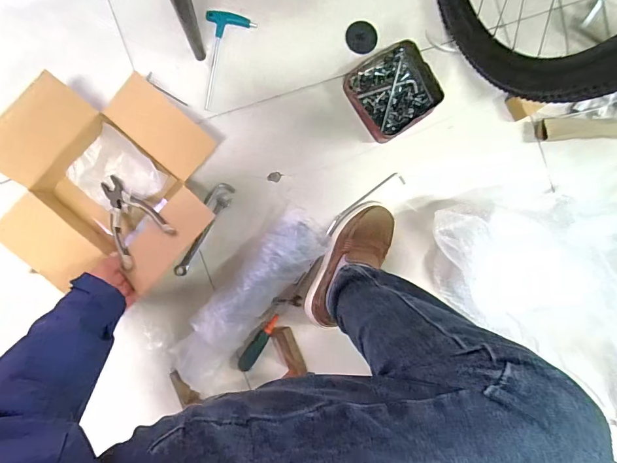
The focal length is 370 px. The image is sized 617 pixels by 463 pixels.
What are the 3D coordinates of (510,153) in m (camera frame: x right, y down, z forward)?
(0.446, -0.173, 0.811)

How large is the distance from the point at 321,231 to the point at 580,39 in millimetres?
506

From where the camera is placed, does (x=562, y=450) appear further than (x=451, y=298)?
No

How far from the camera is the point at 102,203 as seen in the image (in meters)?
0.71

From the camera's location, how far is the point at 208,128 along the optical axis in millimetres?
731

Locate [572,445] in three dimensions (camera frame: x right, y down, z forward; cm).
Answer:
(17.8, 14.4, 24.7)

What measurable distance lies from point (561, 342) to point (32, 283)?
0.99 metres

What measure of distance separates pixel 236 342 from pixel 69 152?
1.547 ft

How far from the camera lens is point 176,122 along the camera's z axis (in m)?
0.67

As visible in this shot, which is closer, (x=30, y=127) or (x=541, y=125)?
(x=30, y=127)

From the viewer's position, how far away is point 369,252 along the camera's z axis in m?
0.71

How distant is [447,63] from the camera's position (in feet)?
2.47

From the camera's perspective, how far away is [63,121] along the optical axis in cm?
62.8

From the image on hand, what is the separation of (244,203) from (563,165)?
73.2cm

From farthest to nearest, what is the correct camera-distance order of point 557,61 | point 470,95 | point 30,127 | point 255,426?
point 470,95 > point 30,127 > point 557,61 > point 255,426

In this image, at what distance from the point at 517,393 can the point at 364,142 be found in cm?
57.1

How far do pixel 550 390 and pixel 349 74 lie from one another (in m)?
0.67

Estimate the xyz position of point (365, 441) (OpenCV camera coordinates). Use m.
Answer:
(0.045, 0.166, 0.291)

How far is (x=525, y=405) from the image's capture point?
26.5 centimetres

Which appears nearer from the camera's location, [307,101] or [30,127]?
[30,127]

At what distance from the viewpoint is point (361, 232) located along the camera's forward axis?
72.1 centimetres

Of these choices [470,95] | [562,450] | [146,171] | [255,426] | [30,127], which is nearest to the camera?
[562,450]

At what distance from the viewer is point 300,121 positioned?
0.75 m
